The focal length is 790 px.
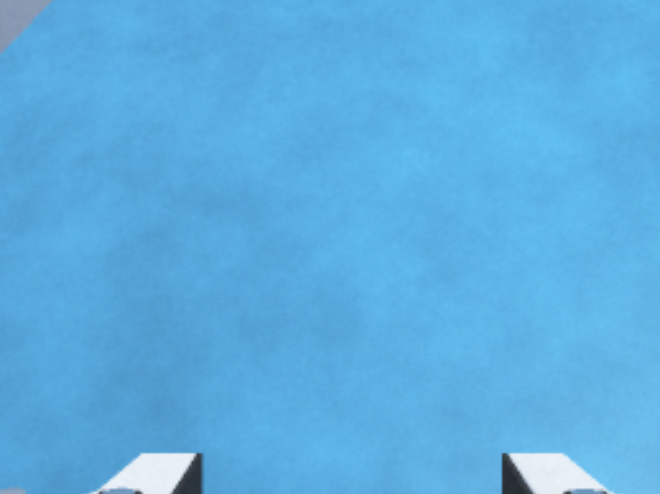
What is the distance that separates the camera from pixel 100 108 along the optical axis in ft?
1.58

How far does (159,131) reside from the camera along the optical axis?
459 millimetres

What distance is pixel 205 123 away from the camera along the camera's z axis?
17.92 inches

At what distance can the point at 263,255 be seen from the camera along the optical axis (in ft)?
1.29

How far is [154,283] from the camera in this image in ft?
1.31

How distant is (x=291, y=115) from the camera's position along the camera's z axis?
0.45 m

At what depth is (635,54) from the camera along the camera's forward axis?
418 millimetres
